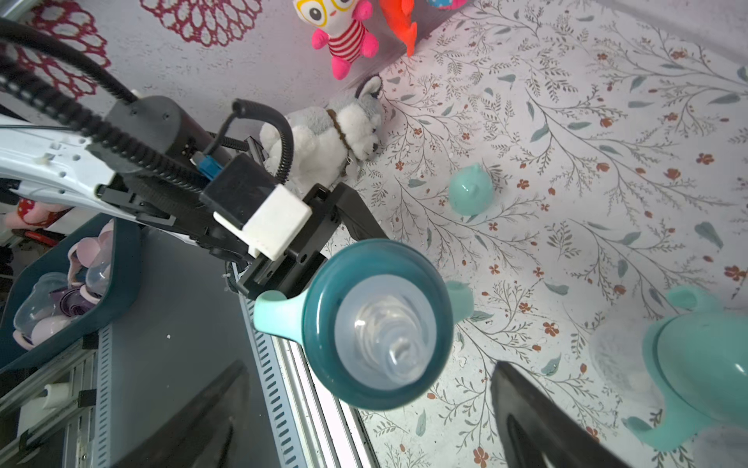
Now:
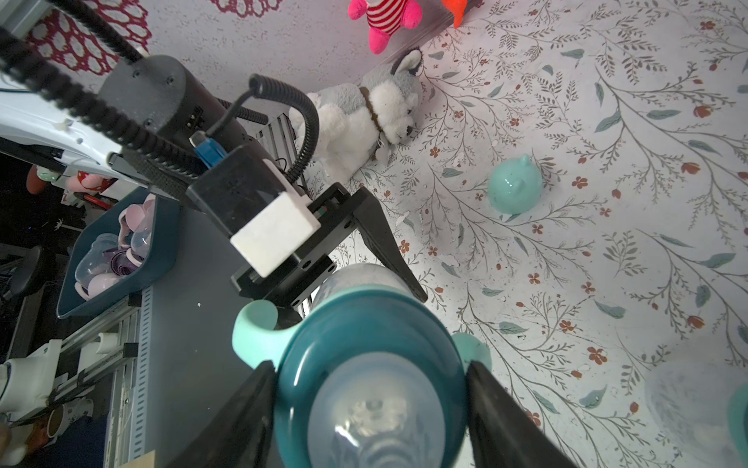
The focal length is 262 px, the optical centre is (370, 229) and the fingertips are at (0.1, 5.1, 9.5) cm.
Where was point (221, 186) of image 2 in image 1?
[228, 188]
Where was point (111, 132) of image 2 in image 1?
[125, 152]
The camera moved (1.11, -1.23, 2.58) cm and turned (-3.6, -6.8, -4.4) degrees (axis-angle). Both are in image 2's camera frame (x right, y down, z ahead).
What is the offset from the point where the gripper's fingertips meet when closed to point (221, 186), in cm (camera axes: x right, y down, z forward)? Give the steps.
Match in image 1: (228, 188)
Lens distortion: small
Without the rotation = (228, 188) rotated by (3.6, 6.8, 4.4) degrees = (268, 164)
Disparity in x = 268 - 221 = 47 px
Pixels from centre = 268 - 370 = -102 px
Depth = (focal length * move right - pixels from centre * move ahead) / disparity = (262 * 1.11 - (-102) * 2.58) / 47 = (290.82 - (-263.16)) / 47 = 553.98 / 47 = 11.8 cm
Right of the camera ≈ -6.8 cm
Down from the camera ≈ -1.8 cm
From the fingertips = (right, down, depth) - fingertips = (-6.8, -1.8, 11.8) - (0.1, 5.1, 9.5) = (-6.9, -6.9, 2.3) cm
Is that point where the fingertips would close? no
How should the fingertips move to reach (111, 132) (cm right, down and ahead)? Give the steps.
Match in image 1: (125, 152)
Lens distortion: small
Without the rotation = (125, 152) rotated by (3.6, 6.8, 4.4) degrees = (180, 126)
Disparity in x = 180 - 111 = 69 px
Pixels from centre = 180 - 370 = -190 px
Depth = (focal length * move right - pixels from centre * move ahead) / disparity = (262 * 1.11 - (-190) * 2.58) / 69 = (290.82 - (-490.2)) / 69 = 781.02 / 69 = 11.3 cm
Right of the camera ≈ -11.3 cm
Down from the camera ≈ -3.9 cm
From the fingertips = (right, down, depth) - fingertips = (-11.3, -3.9, 11.3) - (0.1, 5.1, 9.5) = (-11.4, -9.0, 1.8) cm
Is that point where the fingertips would close? no
